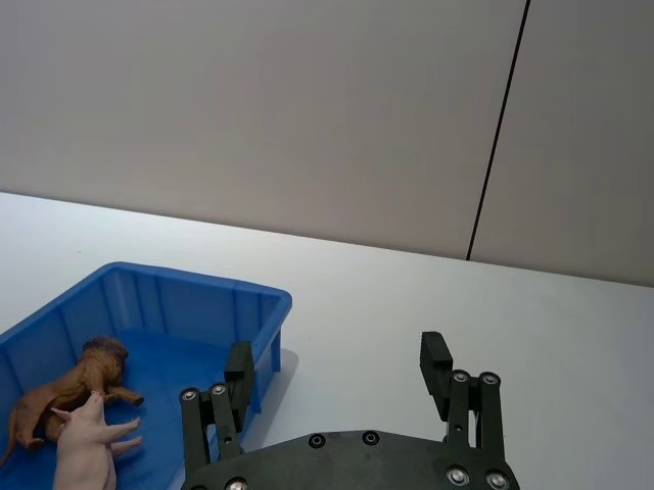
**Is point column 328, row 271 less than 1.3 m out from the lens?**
Yes.

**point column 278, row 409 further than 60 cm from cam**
No.

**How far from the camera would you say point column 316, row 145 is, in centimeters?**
53.7 cm.

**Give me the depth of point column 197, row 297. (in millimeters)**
358 mm.

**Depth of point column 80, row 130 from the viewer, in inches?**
23.4 in.

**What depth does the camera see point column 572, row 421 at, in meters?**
0.331 m.

